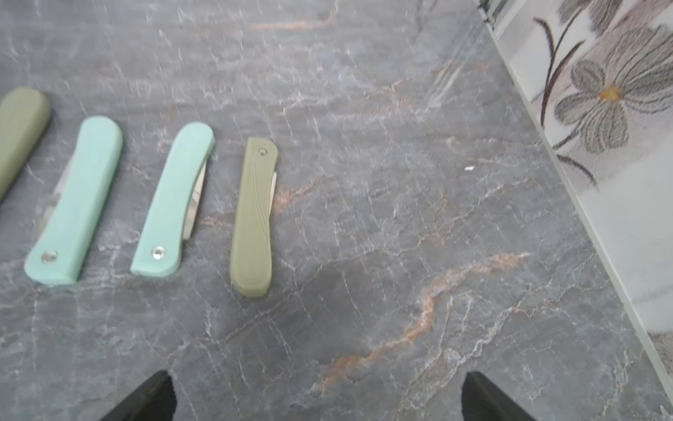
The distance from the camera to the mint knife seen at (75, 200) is 6.0 inches.
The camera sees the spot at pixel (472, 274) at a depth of 8.2 inches.
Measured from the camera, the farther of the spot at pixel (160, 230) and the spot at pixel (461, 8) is the spot at pixel (461, 8).
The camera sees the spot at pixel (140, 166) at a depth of 7.1 inches.
